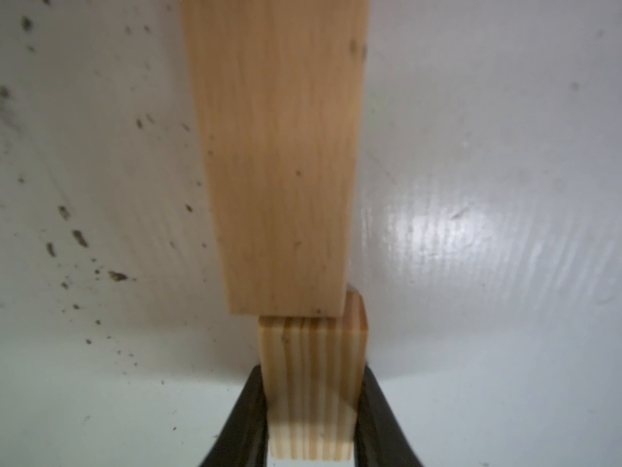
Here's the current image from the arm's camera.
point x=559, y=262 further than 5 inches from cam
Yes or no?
No
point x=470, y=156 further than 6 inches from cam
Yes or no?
No
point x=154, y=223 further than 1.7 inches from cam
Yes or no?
Yes
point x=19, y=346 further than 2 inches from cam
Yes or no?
Yes
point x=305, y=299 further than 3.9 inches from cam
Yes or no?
No
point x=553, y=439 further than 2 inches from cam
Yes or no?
Yes
